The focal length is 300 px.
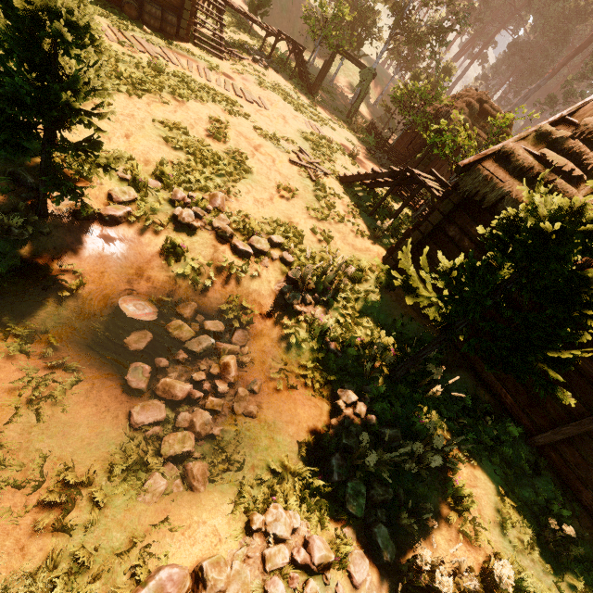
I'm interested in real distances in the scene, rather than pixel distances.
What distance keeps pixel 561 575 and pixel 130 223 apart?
1090cm

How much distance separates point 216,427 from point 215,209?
17.4 feet

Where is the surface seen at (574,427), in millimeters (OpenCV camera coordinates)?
(6067, 2857, 6461)

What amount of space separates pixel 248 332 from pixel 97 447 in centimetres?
352

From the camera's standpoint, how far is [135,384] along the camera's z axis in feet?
16.8

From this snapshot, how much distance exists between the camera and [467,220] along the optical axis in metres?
7.87

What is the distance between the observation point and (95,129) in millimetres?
4348

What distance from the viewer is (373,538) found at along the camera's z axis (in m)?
4.78

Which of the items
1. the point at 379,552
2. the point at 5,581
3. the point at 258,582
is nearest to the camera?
the point at 5,581

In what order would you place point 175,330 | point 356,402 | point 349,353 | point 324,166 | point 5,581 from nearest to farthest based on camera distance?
point 5,581
point 175,330
point 356,402
point 349,353
point 324,166

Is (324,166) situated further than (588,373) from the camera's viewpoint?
Yes

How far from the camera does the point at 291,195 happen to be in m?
10.1

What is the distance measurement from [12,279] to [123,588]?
4.80 metres

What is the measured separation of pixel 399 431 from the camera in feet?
20.3

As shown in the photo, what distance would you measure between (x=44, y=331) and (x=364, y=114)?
1462 inches

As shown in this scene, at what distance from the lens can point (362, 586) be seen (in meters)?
4.41

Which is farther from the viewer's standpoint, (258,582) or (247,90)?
(247,90)

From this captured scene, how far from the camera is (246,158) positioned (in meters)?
10.2

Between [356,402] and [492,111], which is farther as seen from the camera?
[492,111]

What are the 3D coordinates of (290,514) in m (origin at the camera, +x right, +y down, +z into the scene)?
(-0.09, 3.24, 4.41)

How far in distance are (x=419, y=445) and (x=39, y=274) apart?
7599mm

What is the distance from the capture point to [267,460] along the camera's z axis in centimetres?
523

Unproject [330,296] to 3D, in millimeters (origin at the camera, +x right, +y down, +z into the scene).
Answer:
(911, 12, 7988)
